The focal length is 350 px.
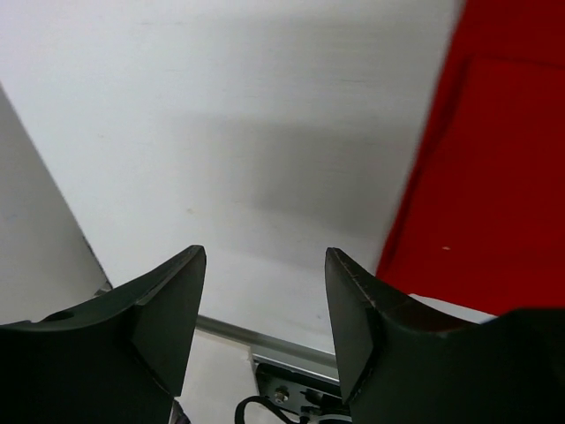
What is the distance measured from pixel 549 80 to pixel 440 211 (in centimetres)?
6.7

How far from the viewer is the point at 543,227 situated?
0.152 metres

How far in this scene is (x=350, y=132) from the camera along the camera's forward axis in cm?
15.7

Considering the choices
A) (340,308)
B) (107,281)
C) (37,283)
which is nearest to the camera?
(340,308)

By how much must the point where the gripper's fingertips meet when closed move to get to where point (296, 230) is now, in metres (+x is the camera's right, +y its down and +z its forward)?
(0.018, -0.008, 0.060)

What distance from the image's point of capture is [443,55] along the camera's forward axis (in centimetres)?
12.5

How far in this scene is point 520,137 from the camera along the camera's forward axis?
0.434 feet

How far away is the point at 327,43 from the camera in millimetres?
137

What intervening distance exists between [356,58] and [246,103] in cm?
5.5

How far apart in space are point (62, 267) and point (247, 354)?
0.206 m

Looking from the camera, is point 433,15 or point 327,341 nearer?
point 433,15

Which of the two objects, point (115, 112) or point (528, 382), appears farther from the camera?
point (115, 112)

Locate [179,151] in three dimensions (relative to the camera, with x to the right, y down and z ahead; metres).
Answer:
(-0.056, -0.037, 0.201)

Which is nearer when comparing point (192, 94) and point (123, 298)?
point (123, 298)

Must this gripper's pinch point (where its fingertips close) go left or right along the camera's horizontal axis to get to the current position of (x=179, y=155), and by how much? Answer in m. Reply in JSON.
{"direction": "left", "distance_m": 0.051}

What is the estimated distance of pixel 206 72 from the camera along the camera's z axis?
0.164m

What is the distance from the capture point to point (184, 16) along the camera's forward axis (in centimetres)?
15.0

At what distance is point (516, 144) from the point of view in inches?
5.29

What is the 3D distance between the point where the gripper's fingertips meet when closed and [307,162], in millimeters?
55

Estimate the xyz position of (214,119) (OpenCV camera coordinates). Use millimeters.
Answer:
(-32, -49, 179)

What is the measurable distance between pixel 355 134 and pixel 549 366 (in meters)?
0.136

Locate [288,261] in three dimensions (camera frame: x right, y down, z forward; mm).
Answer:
(8, 30, 230)

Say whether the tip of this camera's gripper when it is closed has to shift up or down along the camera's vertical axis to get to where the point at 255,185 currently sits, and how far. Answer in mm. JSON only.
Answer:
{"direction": "up", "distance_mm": 33}

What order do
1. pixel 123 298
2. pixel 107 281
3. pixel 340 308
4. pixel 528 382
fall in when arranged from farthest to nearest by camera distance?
1. pixel 107 281
2. pixel 340 308
3. pixel 123 298
4. pixel 528 382

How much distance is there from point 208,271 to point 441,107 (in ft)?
0.652

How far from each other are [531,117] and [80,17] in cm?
20.4

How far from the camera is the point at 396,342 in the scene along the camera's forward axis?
5.8 centimetres
